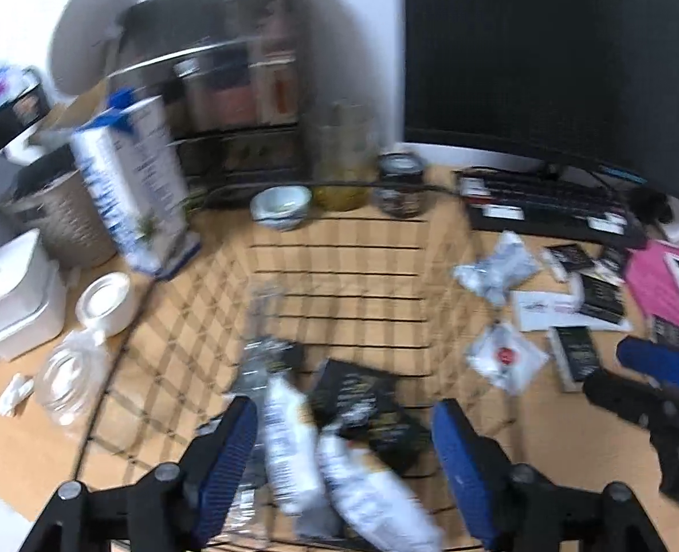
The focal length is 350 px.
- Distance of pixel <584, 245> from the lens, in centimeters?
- The camera is 40.3 cm from pixel <584, 245>.
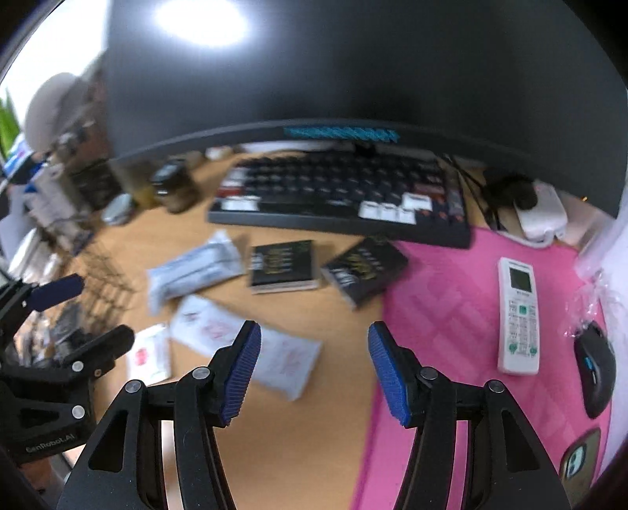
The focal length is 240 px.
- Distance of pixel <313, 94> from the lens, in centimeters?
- The camera is 12.9 cm from pixel <313, 94>.
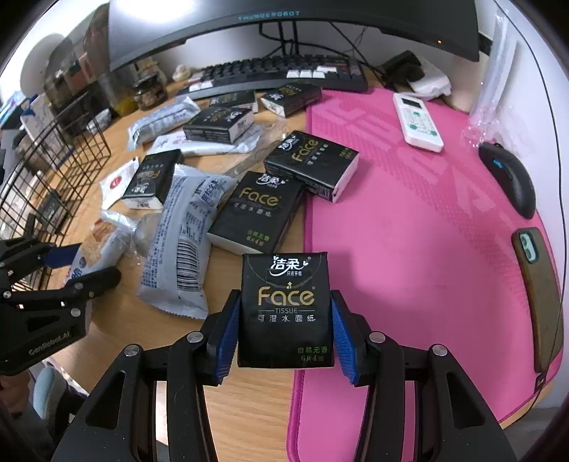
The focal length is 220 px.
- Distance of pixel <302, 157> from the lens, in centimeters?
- The camera is 15.8 cm from pixel <302, 157>.
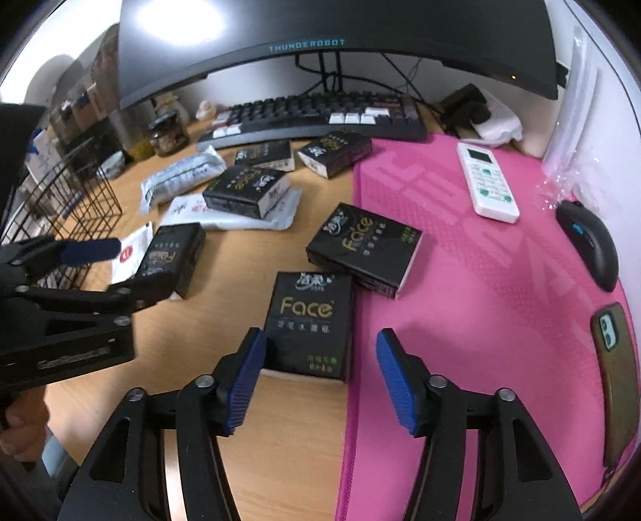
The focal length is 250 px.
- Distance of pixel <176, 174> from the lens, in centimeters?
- The camera is 22.8 cm from pixel <176, 174>.
